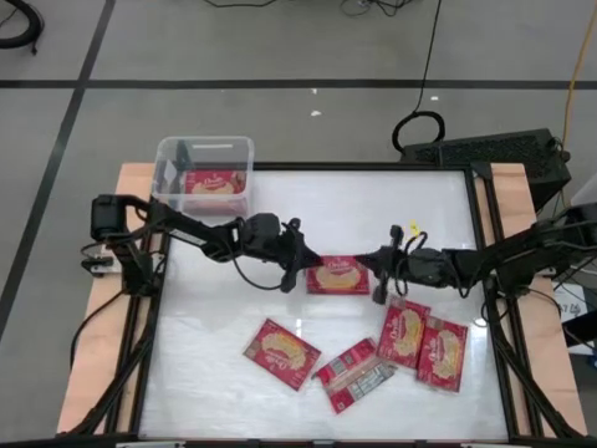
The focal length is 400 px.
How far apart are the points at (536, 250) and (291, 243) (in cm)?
48.3
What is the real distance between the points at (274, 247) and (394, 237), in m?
0.28
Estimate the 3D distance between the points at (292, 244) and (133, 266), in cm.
35.3
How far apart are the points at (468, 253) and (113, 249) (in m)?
0.71
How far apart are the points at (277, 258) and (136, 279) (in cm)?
32.4
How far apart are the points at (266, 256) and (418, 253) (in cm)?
34.4
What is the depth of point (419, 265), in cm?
78.3
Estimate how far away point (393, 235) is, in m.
0.90
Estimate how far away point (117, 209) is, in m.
0.70
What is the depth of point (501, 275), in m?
0.91
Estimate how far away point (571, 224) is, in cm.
71.9
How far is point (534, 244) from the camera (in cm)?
70.8
